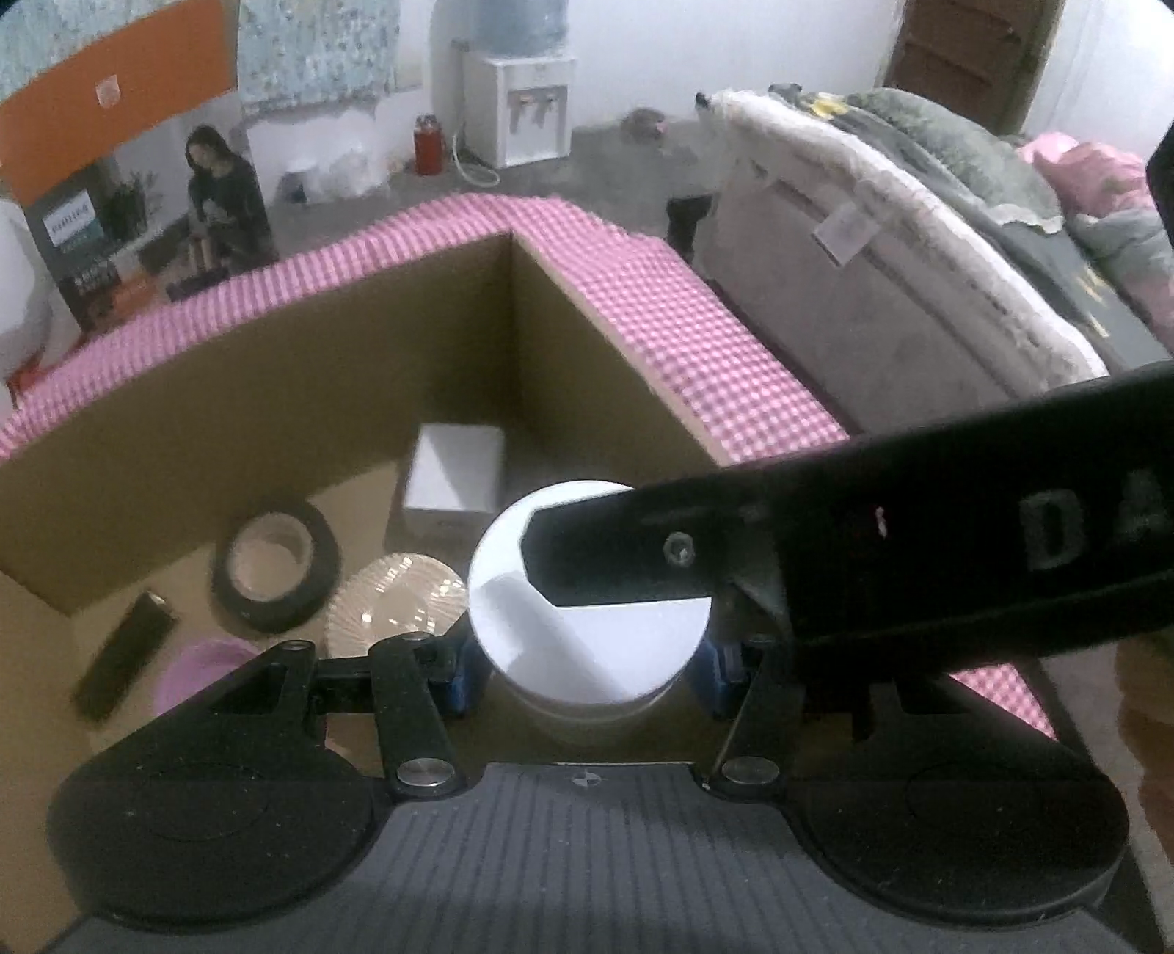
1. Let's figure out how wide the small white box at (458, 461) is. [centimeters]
About 4.1 centimeters.
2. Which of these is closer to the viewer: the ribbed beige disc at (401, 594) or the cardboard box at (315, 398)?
The ribbed beige disc.
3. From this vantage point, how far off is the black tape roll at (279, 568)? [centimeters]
About 22.4 centimeters.
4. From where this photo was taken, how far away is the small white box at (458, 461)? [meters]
About 0.241 meters.
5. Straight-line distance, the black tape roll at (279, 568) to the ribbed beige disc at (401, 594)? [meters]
About 0.086 meters.
